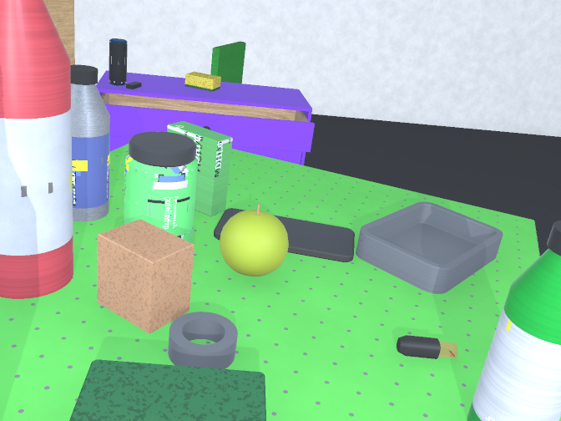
nearer to lens (the bottle at (543, 331) / the box at (144, 274)):
The bottle
the jar at (161, 181) camera range:
52.3 centimeters
farther from viewpoint the spot at (302, 377) vs the spot at (326, 254):
The spot at (326, 254)
measured depth of the spot at (166, 259):
43.7 centimeters
